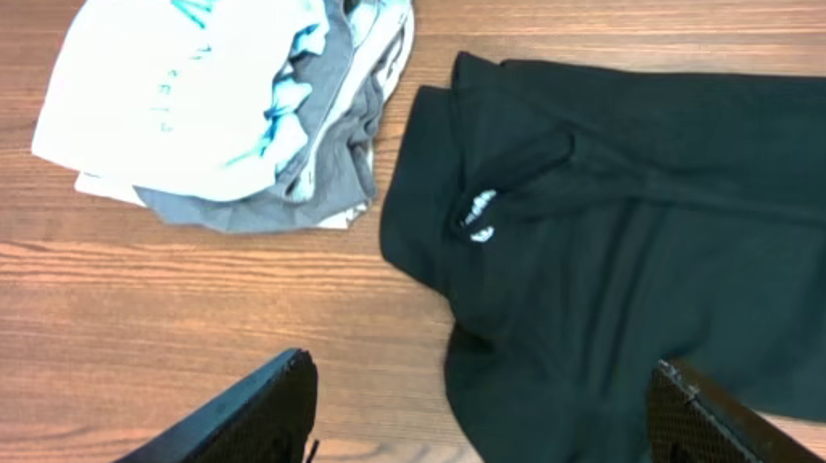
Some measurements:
**lateral delta fingertips to the cloth at (x=731, y=222)
Measure in inches. A rough figure will do. Don't use digits.**
Nine inches to the right.

**How far should the end effector advance along its axis to be level with the cloth at (x=731, y=222), in inches? A rough figure will do. Don't use digits.**
Thirteen inches.

